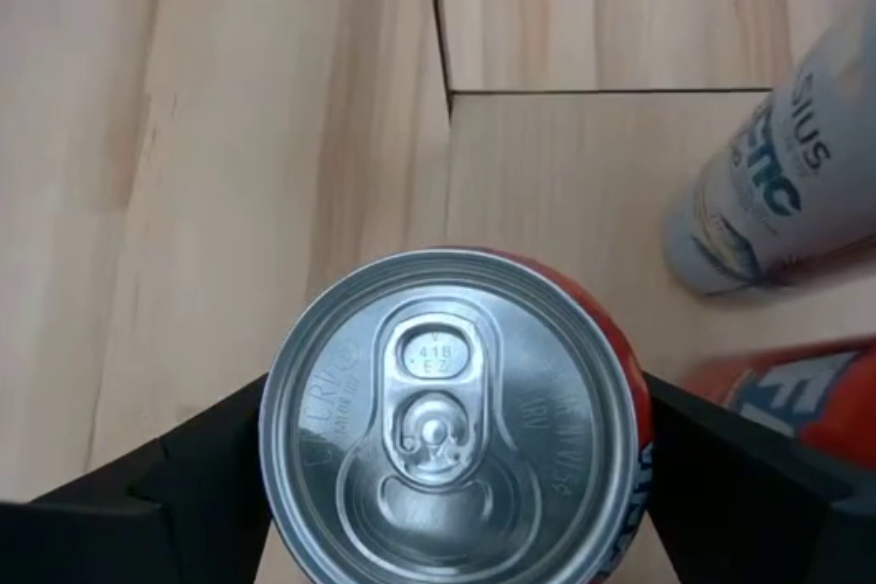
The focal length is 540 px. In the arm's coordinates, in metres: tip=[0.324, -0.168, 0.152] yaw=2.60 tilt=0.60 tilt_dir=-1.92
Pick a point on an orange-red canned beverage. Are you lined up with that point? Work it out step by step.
Orange-red canned beverage: at (447, 433)
Where the gripper would land if lowered straight down: (462, 390)
Error right in the image ~ -0.001 m
Error up in the image ~ -0.009 m
Image right, in the arm's axes = (cos(yaw), sin(yaw)) = (cos(2.60), sin(2.60)) = (-0.857, 0.516)
Image up, in the arm's axes = (-sin(yaw), cos(yaw)) = (-0.516, -0.857)
Move = error right * image right + error up * image up = -0.001 * (-0.857, 0.516) + (-0.009) * (-0.516, -0.857) = (0.006, 0.007) m
Goal = tip + move = (0.324, -0.168) + (0.006, 0.007) = (0.330, -0.161) m
Distance to move = sqrt(0.006**2 + 0.007**2) = 0.009 m
Lined up (within 0.02 m)? 0.009 < 0.02, so yes
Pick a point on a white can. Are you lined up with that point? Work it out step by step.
White can: at (771, 182)
Where the gripper would land if lowered straight down: (462, 390)
Error right in the image ~ 0.076 m
Error up in the image ~ 0.050 m
Image right, in the arm's axes = (cos(yaw), sin(yaw)) = (cos(2.60), sin(2.60)) = (-0.857, 0.516)
Image up, in the arm's axes = (-sin(yaw), cos(yaw)) = (-0.516, -0.857)
Move = error right * image right + error up * image up = 0.076 * (-0.857, 0.516) + 0.050 * (-0.516, -0.857) = (-0.091, -0.004) m
Goal = tip + move = (0.324, -0.168) + (-0.091, -0.004) = (0.233, -0.172) m
Distance to move = sqrt((-0.091)**2 + (-0.004)**2) = 0.091 m
Lined up (within 0.02 m)? 0.091 >= 0.02, so no
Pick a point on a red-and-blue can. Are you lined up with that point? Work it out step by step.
Red-and-blue can: at (860, 396)
Where the gripper would land if lowered straight down: (462, 390)
Error right in the image ~ 0.075 m
Error up in the image ~ -0.002 m
Image right, in the arm's axes = (cos(yaw), sin(yaw)) = (cos(2.60), sin(2.60)) = (-0.857, 0.516)
Image up, in the arm's axes = (-sin(yaw), cos(yaw)) = (-0.516, -0.857)
Move = error right * image right + error up * image up = 0.075 * (-0.857, 0.516) + (-0.002) * (-0.516, -0.857) = (-0.063, 0.040) m
Goal = tip + move = (0.324, -0.168) + (-0.063, 0.040) = (0.261, -0.128) m
Distance to move = sqrt((-0.063)**2 + 0.040**2) = 0.075 m
Lined up (within 0.02 m)? 0.075 >= 0.02, so no
